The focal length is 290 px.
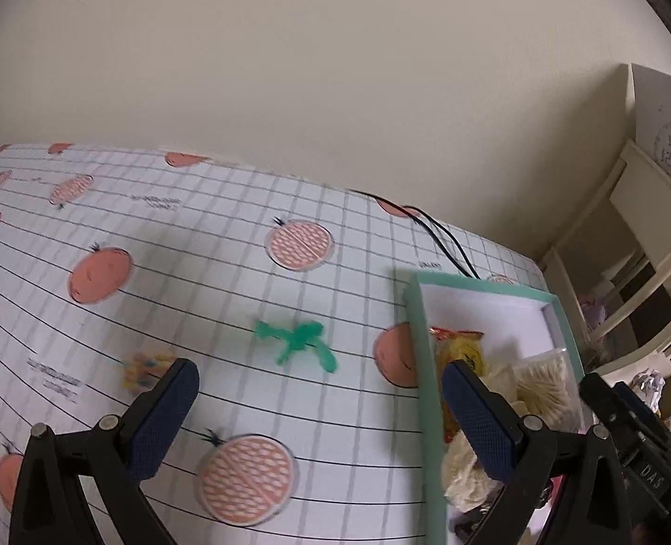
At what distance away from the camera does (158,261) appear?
0.740ft

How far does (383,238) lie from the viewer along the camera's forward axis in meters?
0.32

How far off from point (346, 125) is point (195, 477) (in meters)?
0.42

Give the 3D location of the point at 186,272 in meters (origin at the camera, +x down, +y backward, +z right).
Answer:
(-0.001, -0.228, -0.130)

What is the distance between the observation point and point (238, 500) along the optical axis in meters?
0.13

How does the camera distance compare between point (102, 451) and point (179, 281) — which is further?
point (179, 281)

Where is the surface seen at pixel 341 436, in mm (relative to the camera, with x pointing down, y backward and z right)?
(116, -180, 5)

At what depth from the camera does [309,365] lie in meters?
0.21

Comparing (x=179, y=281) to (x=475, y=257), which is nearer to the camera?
(x=179, y=281)

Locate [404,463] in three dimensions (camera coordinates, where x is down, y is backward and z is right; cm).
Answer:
(14.1, -17.6, 5.3)

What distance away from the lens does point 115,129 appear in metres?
0.35

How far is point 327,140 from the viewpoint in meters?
0.38

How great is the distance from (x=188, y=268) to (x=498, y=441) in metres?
0.25

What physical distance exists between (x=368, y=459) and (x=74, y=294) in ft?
0.92

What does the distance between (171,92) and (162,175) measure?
157 millimetres

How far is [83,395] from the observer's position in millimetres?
135

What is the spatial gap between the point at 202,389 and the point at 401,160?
0.38 m

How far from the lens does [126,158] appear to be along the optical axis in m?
0.30

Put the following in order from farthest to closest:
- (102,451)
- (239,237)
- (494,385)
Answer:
(239,237) → (494,385) → (102,451)

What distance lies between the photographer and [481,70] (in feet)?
0.89

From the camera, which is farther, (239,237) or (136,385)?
(239,237)

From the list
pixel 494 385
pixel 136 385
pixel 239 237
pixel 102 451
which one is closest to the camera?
pixel 102 451

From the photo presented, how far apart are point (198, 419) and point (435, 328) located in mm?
200
